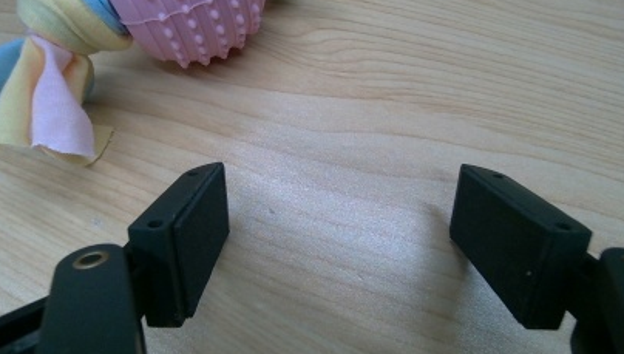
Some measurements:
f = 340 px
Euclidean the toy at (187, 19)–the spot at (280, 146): 0.049 m
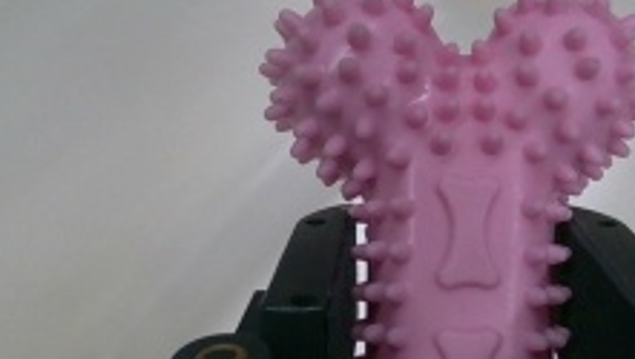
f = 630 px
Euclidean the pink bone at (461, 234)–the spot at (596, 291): 0.019 m
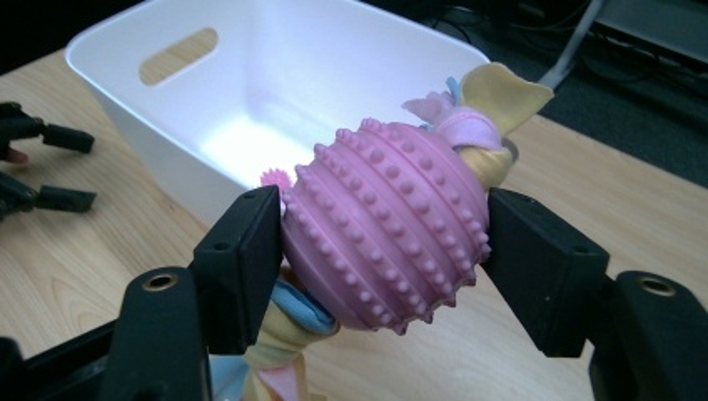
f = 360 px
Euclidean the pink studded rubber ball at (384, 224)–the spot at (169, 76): 0.479 m
